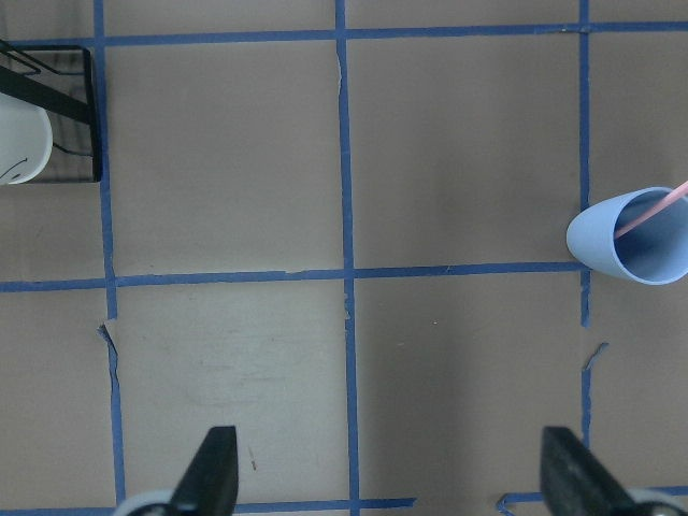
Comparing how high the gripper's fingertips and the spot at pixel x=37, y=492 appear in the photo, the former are higher.
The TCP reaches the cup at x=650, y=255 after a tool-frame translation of 26.2 cm right, 2.8 cm up and 30.0 cm forward.
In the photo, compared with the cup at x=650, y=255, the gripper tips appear lower.
